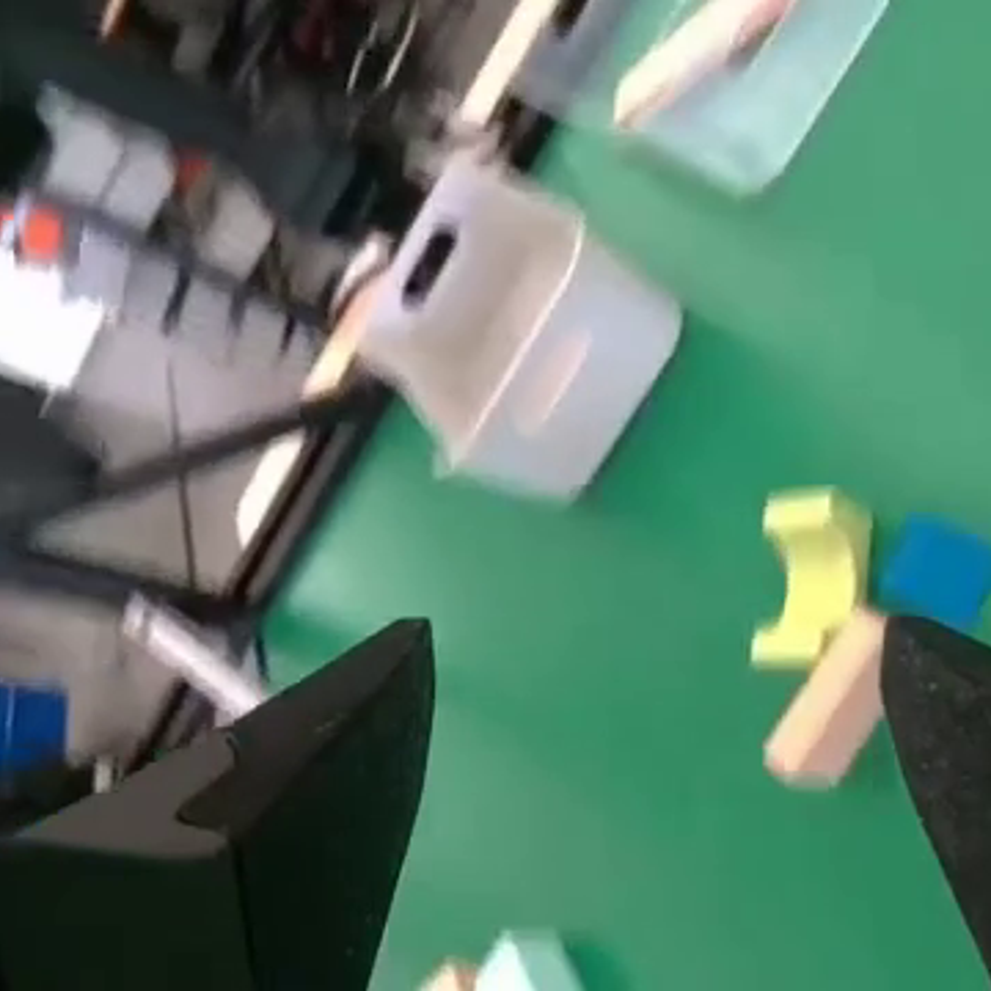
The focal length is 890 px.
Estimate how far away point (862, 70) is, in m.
0.407
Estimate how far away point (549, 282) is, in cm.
55.1
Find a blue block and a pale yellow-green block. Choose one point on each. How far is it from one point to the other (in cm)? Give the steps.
Blue block: pixel (945, 565), depth ~ 29.0 cm
Pale yellow-green block: pixel (818, 524), depth ~ 31.5 cm
Offset in the image plane ~ 3.7 cm
Depth offset = 31.5 - 29.0 = 2.5 cm
Total distance = sqrt(offset in the image plane**2 + depth offset**2) = sqrt(3.7**2 + 2.5**2) = 4.5 cm
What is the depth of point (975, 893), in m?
0.085
